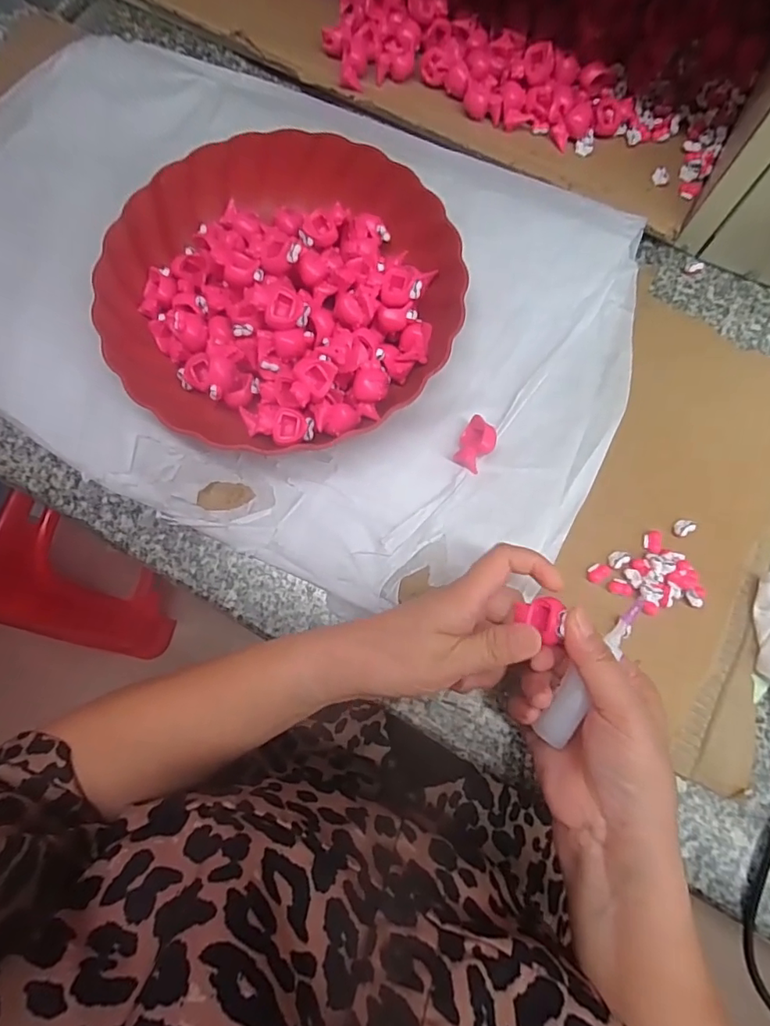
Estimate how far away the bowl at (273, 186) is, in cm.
36.6
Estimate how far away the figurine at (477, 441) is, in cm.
35.8
